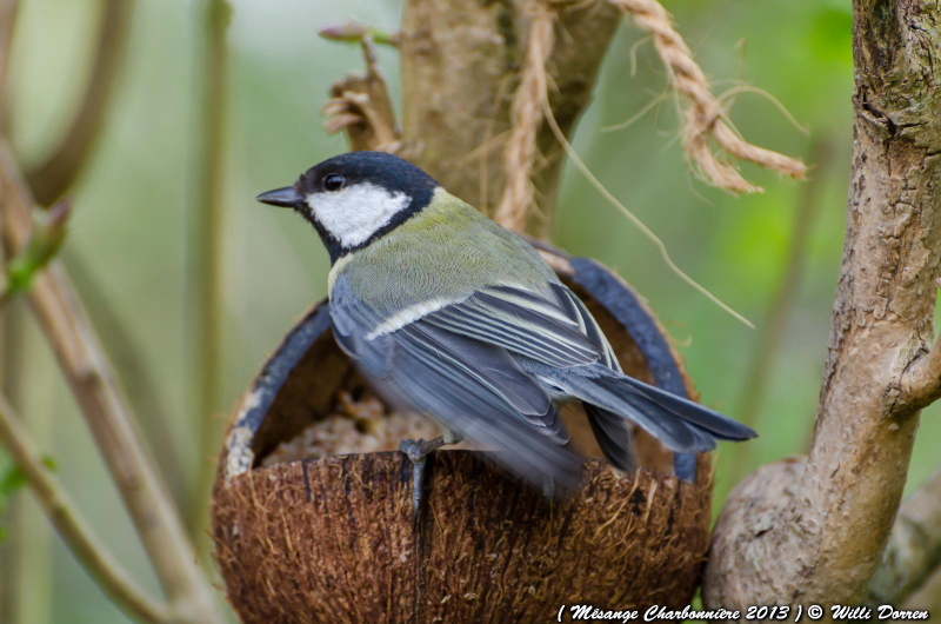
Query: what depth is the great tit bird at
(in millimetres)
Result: Looks like 333 millimetres.
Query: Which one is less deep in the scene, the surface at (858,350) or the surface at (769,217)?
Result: It looks like the surface at (858,350) is nearer.
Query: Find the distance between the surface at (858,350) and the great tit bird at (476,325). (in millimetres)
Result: approx 88 millimetres
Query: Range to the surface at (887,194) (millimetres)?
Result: 285 millimetres.
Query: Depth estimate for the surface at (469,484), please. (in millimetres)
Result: It's 305 millimetres away.
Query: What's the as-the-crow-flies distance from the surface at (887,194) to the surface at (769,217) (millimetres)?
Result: My estimate is 206 millimetres.
